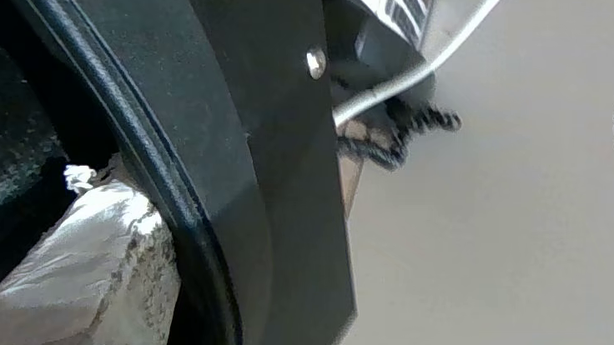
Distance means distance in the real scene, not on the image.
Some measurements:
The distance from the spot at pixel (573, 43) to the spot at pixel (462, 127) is 5 inches.
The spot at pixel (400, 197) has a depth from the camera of 19 inches.
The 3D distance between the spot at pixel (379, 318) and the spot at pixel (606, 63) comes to 12 inches.
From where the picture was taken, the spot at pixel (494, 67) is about 18 inches away.
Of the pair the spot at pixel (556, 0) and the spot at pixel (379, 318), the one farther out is the spot at pixel (379, 318).
